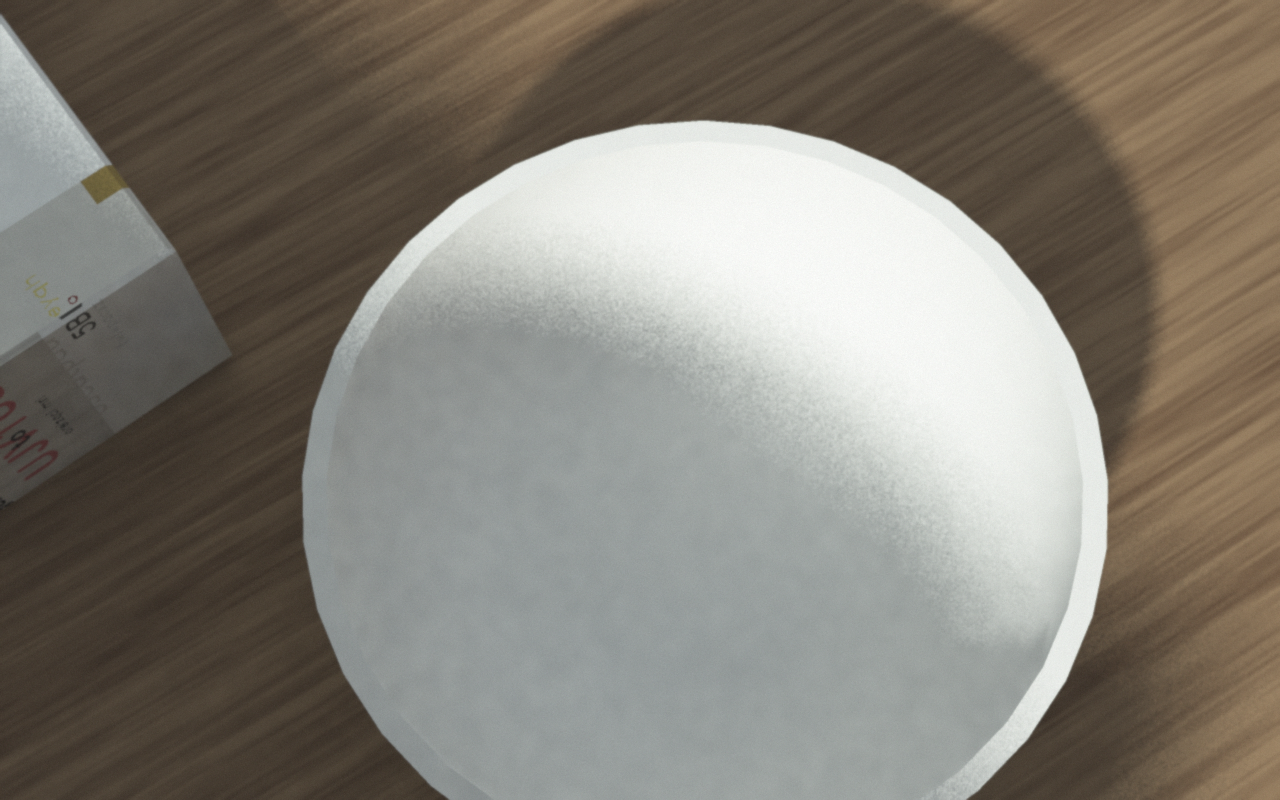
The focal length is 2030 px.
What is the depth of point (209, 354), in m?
0.285
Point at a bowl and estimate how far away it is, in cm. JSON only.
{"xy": [704, 482], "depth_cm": 27.9}
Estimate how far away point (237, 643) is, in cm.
27.6
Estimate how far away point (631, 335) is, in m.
0.283
